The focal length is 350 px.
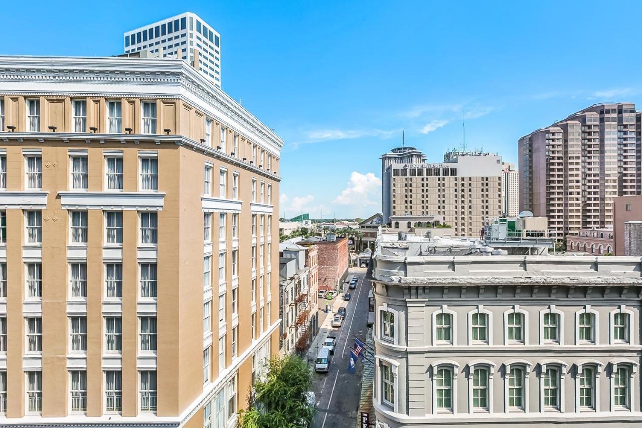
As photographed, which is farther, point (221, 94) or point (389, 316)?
point (221, 94)

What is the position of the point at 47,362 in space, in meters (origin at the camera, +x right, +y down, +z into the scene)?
(-14.12, 7.65, 18.16)

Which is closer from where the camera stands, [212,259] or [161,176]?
[161,176]

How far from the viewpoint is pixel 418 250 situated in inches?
1000

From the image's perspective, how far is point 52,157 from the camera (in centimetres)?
1822

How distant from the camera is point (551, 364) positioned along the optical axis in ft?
60.4

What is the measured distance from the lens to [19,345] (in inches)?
711

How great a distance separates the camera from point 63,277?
718 inches

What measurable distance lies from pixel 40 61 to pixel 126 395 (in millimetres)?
17771

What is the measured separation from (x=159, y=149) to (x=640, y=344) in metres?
27.5

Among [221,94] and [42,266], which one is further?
[221,94]

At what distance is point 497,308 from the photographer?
18.7 m

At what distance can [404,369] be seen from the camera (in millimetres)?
18375

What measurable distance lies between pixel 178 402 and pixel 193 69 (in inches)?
703

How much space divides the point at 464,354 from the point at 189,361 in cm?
1483

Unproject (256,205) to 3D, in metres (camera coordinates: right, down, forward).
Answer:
(-5.65, -0.72, 30.83)

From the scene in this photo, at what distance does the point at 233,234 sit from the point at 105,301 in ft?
31.5

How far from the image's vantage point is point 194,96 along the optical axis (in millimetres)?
20250

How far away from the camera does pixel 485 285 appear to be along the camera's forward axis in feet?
59.9

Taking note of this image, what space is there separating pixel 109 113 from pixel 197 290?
425 inches

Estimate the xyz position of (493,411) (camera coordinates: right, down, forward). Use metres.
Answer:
(8.96, 10.29, 18.30)
